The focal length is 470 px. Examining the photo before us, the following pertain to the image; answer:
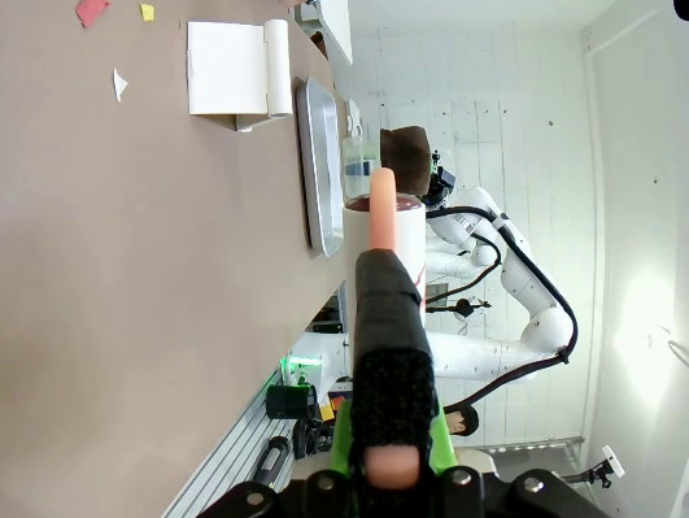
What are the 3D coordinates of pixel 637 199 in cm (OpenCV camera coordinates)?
(200.3, -42.3, 278.4)

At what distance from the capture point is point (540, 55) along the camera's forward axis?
3438 millimetres

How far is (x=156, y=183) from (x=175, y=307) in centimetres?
11.1

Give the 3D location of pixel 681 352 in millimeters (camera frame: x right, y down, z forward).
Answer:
(1931, 522, 2179)

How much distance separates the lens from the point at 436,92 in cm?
370.1

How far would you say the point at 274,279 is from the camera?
0.687 m

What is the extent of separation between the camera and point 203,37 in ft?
1.431

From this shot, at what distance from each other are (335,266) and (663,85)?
2.433 m

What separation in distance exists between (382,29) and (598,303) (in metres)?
2.978

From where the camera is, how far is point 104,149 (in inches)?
12.10

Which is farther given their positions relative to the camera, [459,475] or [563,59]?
[563,59]

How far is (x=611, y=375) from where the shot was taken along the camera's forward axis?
10.794ft

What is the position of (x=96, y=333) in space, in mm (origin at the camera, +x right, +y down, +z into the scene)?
(-171, 50, 291)

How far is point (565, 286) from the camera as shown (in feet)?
12.099

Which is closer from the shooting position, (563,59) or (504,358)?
(504,358)

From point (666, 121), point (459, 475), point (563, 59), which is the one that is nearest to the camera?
point (459, 475)

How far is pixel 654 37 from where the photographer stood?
2190 mm

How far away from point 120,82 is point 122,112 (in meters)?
0.024

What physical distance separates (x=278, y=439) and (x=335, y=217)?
54.4 centimetres

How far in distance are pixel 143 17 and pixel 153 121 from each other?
0.311 ft

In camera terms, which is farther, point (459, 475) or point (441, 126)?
point (441, 126)

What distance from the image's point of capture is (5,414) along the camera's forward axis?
0.199 meters

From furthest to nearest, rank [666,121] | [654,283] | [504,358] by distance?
[654,283] → [666,121] → [504,358]
